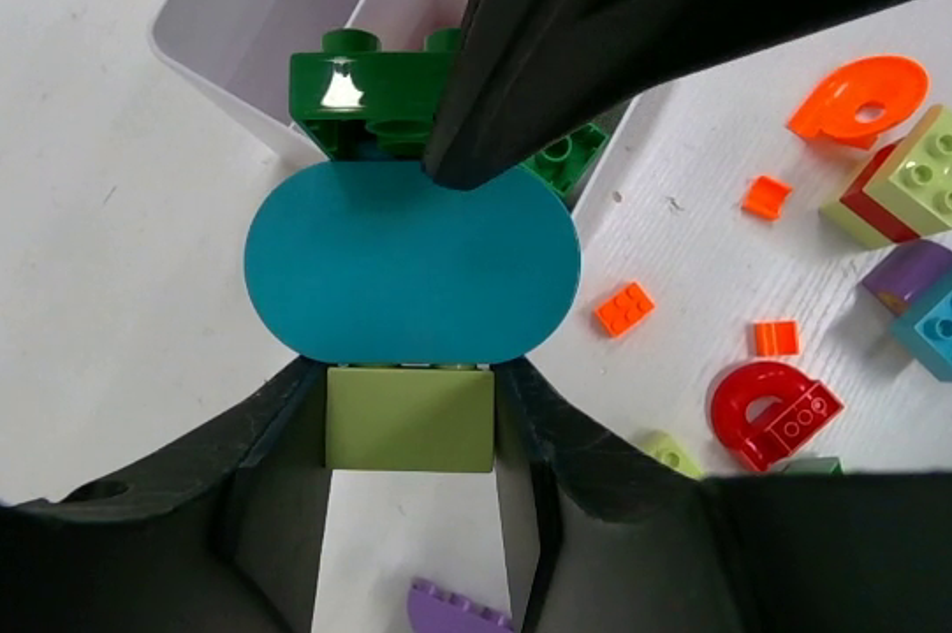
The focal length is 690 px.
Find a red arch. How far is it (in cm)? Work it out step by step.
Position in the image: (771, 412)
Edge pixels: (722, 446), (804, 373)
Span in pixels = √((804 - 722)² + (446 - 373)²) = 110 px
Physical span ≈ 4.8 cm
Distance = focal length · physical span / span in pixels = 690 · 4.8 / 110 = 30.1 cm
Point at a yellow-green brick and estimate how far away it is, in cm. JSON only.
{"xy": [926, 173], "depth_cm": 26.8}
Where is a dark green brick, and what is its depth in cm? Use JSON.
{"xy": [368, 88], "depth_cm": 9.8}
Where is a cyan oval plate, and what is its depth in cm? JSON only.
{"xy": [412, 261], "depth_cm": 12.7}
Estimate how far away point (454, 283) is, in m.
0.13
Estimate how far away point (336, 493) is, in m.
0.33
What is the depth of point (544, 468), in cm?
8.1
